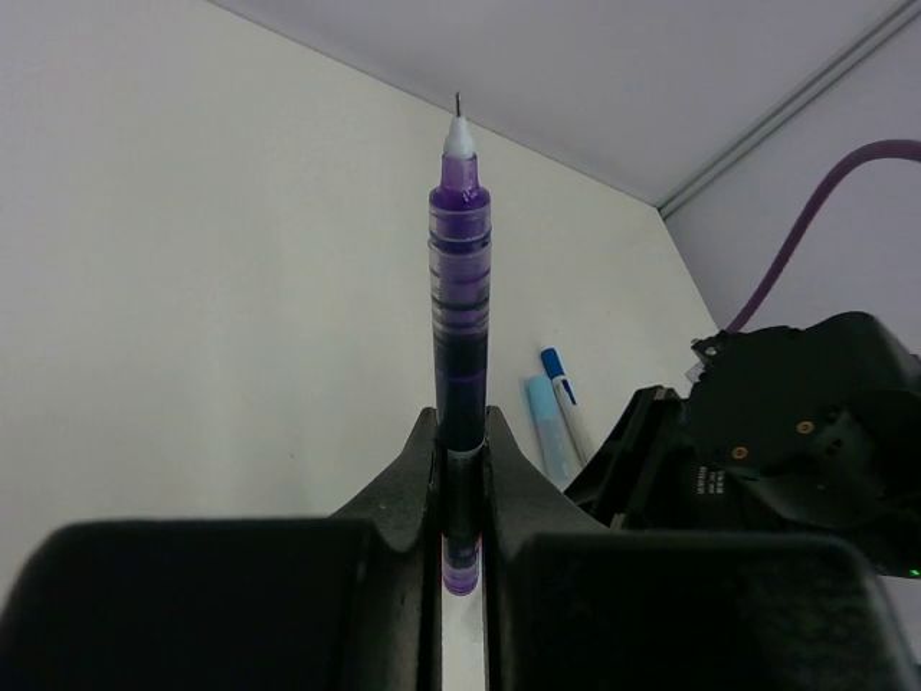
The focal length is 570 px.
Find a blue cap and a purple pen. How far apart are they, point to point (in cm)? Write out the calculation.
Blue cap: at (541, 399), depth ≈ 51.4 cm
Purple pen: at (458, 202), depth ≈ 8.2 cm
Gap in the image plane ≈ 9.6 cm
Depth gap = 51.4 − 8.2 = 43.2 cm
Total distance = √(gap in the image plane² + depth gap²) = √(9.6² + 43.2²) = 44.3 cm
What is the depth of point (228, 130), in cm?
47.4
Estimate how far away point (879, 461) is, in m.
0.185
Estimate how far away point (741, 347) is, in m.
0.206
